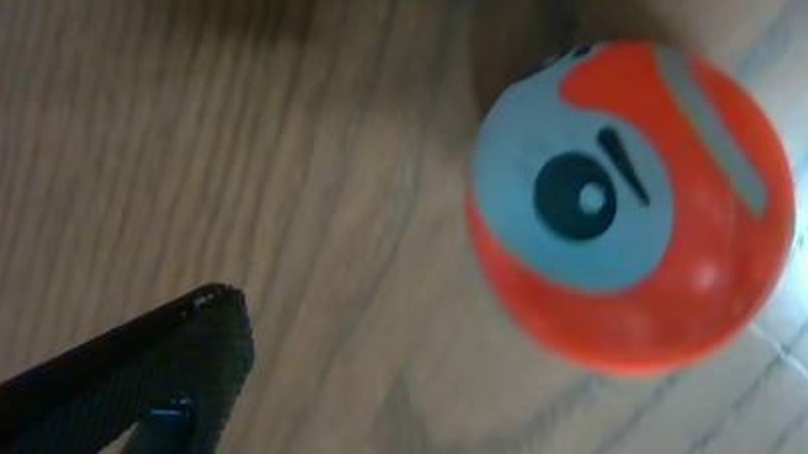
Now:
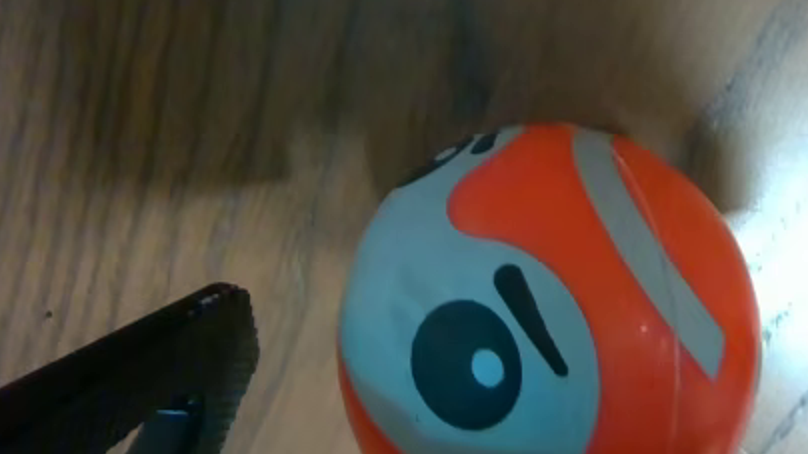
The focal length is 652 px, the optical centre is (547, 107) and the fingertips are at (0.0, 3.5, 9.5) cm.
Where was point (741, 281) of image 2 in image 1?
[781, 160]
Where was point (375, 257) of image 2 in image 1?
[500, 128]
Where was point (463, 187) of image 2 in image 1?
[570, 77]
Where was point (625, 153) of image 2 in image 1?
[695, 64]
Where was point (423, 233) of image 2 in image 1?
[540, 108]
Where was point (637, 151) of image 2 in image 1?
[704, 64]
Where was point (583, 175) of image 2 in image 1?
[663, 75]
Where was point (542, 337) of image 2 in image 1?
[632, 177]
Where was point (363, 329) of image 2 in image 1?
[490, 181]
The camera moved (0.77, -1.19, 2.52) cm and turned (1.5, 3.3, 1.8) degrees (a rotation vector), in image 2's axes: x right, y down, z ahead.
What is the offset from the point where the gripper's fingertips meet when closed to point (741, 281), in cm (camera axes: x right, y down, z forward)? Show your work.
In image 1: (781, 160)
Lens distortion: small
With the camera's turn undone = (781, 160) rotated by (-1.5, -3.3, -1.8) degrees = (742, 169)
Disparity in y = 169 - 281 = -112 px
Pixels from centre = 169 - 107 = 62 px
Depth = (focal length × move down - pixels from centre × move ahead) / disparity = (652 × (-1.19) - 62 × 2.52) / (-112) = (-775.88 - 156.24) / (-112) = -932.12 / (-112) = 8.3 cm
Right of the camera = (x - centre x) × depth / focal length = (741 - 547) × 8.3 / 652 = 2.5 cm
Down from the camera = (y - centre y) × depth / focal length = (281 - 107) × 8.3 / 652 = 2.2 cm
From the fingertips = (right, down, depth) - fingertips = (2.5, 2.2, 8.3) - (0.0, 3.5, 9.5) = (2.5, -1.3, -1.2) cm
Is that point where the fingertips would close? maybe
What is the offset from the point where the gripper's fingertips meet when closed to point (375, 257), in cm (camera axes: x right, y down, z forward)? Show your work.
In image 1: (500, 128)
Lens distortion: small
With the camera's turn undone = (500, 128) rotated by (-1.5, -3.3, -1.8) degrees = (463, 147)
Disparity in y = 147 - 257 = -110 px
Pixels from centre = 147 - 107 = 40 px
Depth = (focal length × move down - pixels from centre × move ahead) / disparity = (652 × (-1.19) - 40 × 2.52) / (-110) = (-775.88 - 100.8) / (-110) = -876.68 / (-110) = 8.0 cm
Right of the camera = (x - centre x) × depth / focal length = (375 - 547) × 8.0 / 652 = -2.1 cm
Down from the camera = (y - centre y) × depth / focal length = (257 - 107) × 8.0 / 652 = 1.8 cm
From the fingertips = (right, down, depth) - fingertips = (-2.1, 1.8, 8.0) - (0.0, 3.5, 9.5) = (-2.1, -1.7, -1.5) cm
Is that point where the fingertips would close? no
